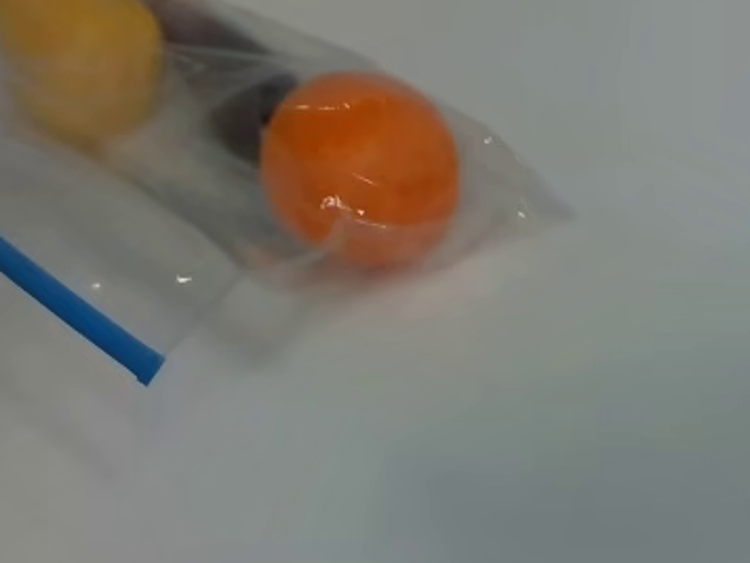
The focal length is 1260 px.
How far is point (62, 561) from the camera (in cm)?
42.0
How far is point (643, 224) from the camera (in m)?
0.518
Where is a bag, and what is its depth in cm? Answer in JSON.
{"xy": [205, 138], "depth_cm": 56.3}
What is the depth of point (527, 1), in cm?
62.5
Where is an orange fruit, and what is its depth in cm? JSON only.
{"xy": [357, 165], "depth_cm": 47.9}
